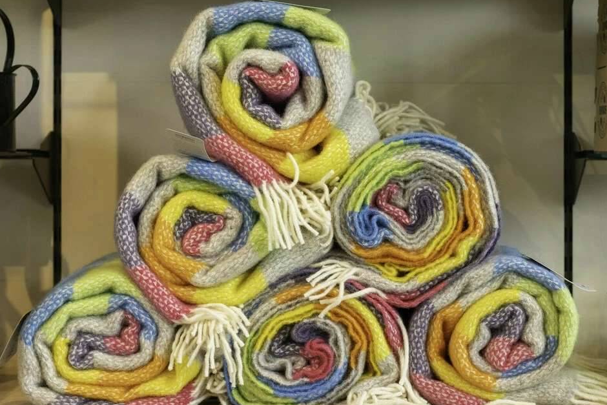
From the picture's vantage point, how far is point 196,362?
889 mm

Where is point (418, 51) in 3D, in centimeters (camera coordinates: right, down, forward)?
(20, -26, 117)

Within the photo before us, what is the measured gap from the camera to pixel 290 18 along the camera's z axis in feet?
2.88

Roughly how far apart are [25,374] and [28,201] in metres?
0.40

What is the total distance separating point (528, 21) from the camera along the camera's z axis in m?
1.17

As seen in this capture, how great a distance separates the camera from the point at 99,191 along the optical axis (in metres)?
1.17

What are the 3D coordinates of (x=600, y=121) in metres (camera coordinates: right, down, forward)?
(0.46, -0.12, 1.06)

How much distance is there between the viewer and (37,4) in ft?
3.75

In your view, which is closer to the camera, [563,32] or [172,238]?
[172,238]

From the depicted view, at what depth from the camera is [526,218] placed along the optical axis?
3.89 feet

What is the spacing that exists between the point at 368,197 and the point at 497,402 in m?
0.31

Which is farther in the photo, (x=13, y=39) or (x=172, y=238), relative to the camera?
(x=13, y=39)

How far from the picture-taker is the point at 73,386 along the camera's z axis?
34.0 inches

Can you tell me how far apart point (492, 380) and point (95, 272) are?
53cm

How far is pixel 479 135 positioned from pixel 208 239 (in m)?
0.54

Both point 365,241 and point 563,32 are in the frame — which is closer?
point 365,241

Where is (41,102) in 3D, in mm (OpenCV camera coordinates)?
(-444, -170, 1160)

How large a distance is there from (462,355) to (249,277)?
0.95 ft

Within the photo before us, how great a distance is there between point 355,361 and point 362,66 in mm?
519

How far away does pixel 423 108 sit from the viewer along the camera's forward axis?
1.18 m

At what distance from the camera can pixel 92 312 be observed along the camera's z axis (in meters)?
0.87
